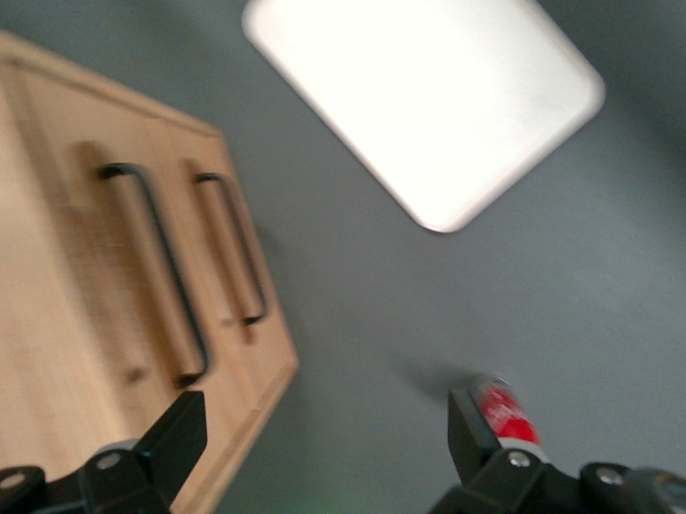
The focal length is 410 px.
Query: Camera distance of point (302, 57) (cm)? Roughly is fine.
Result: 54 centimetres
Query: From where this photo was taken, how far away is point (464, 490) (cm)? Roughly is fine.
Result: 8 centimetres
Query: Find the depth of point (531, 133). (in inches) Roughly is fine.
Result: 20 inches
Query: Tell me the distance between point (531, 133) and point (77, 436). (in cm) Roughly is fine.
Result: 54 centimetres
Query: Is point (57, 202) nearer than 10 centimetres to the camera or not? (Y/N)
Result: N
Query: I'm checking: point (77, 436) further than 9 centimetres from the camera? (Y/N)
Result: Y
